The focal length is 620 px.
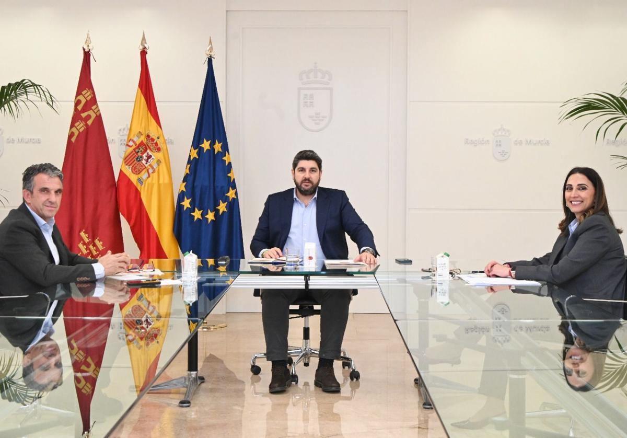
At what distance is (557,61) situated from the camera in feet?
20.0

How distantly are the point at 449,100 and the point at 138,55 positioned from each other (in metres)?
3.09

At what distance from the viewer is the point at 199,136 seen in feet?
18.6

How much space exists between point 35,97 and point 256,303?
2980 mm

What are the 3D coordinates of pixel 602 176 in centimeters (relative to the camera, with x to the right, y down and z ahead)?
(282, -42, 604)

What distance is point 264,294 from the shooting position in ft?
12.8

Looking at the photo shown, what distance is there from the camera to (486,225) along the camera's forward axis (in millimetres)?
6160

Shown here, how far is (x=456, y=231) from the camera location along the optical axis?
20.2ft

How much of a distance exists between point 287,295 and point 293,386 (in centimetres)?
57

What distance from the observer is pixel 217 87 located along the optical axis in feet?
19.8

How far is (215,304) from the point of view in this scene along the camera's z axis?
2.48 meters

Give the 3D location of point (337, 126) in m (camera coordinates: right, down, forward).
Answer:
(0.24, -0.92, 6.19)

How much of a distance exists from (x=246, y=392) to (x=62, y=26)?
427 centimetres

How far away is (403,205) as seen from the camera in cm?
623

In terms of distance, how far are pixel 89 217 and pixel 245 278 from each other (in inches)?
103

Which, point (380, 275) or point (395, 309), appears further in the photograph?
point (380, 275)

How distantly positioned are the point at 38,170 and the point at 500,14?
4706 mm

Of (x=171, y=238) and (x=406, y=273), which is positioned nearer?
(x=406, y=273)

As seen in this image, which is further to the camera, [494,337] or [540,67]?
[540,67]

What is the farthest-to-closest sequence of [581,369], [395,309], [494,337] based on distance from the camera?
[395,309]
[494,337]
[581,369]

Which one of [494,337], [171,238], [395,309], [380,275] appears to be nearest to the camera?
[494,337]

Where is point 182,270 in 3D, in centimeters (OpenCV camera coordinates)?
(-73, 29, 346)

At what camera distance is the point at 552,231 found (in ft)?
20.1
